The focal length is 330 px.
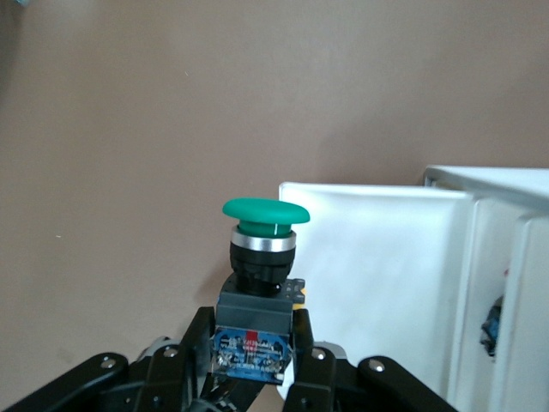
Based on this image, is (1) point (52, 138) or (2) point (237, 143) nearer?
(2) point (237, 143)

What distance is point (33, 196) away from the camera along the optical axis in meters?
0.52

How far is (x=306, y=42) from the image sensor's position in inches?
16.23

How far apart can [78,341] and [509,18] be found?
2.562 feet

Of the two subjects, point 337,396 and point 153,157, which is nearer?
point 337,396

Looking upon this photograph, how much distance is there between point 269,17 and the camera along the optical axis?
0.41 m

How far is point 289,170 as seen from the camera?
451mm

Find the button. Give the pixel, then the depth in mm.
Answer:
[264, 249], 142 mm

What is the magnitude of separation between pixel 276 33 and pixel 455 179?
0.28 m

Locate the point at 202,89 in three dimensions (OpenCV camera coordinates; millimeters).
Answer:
(-101, -158, 445)

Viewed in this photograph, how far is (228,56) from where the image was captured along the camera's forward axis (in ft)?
1.41

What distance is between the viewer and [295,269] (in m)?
0.42

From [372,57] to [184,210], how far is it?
0.33 m

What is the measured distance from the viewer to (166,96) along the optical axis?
455mm

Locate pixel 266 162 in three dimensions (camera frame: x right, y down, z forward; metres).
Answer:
(-0.014, -0.061, 0.453)

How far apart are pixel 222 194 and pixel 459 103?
12.84 inches

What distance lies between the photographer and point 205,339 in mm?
141

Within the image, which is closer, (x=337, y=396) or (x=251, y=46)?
(x=337, y=396)

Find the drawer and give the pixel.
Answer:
(369, 258)
